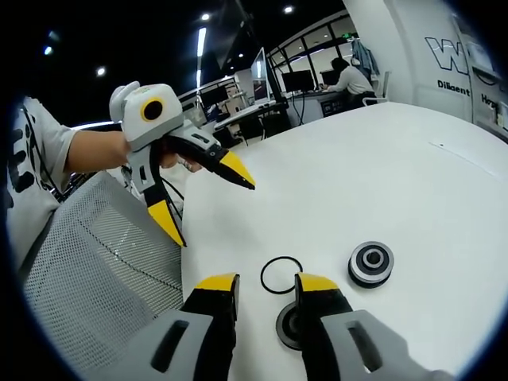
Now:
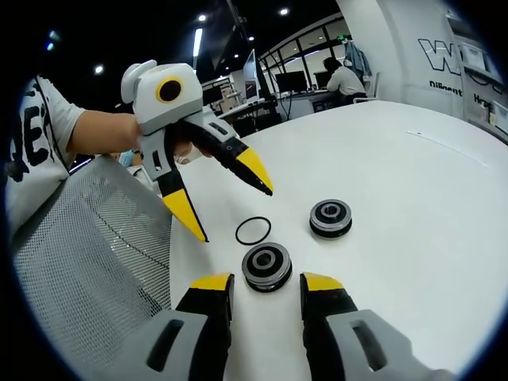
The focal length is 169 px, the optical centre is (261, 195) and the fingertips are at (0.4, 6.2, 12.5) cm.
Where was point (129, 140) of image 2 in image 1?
[120, 156]
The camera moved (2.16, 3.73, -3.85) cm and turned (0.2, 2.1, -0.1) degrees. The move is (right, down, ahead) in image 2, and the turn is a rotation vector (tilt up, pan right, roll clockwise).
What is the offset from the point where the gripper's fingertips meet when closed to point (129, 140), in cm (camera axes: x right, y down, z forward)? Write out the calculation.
In image 1: (120, 156)
Lens distortion: too large to triangulate
Depth by eye ≈ 16.8 cm
Right of the camera ≈ -18.0 cm
Down from the camera ≈ -7.6 cm
Offset = (right, down, depth) - fingertips = (-18.0, -7.6, 16.8) - (0.4, 6.2, 12.5) = (-18.4, -13.8, 4.3) cm
Between the fingers? no
